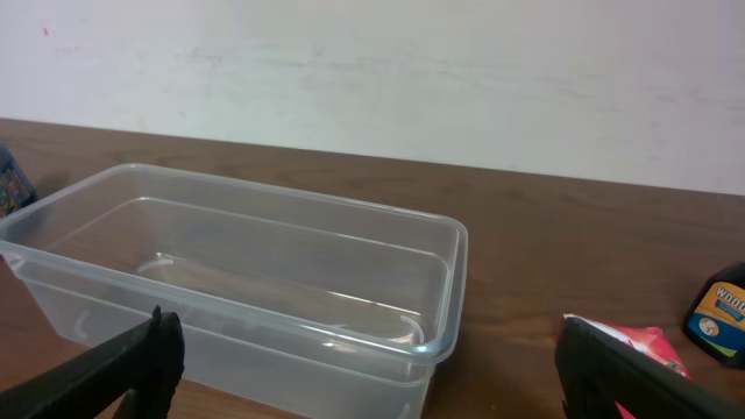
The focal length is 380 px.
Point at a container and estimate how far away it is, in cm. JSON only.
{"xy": [309, 281], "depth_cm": 34.9}
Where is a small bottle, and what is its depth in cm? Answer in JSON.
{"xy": [715, 318], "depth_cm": 29.2}
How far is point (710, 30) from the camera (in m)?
0.457
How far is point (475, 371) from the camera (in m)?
0.285
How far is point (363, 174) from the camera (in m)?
0.568
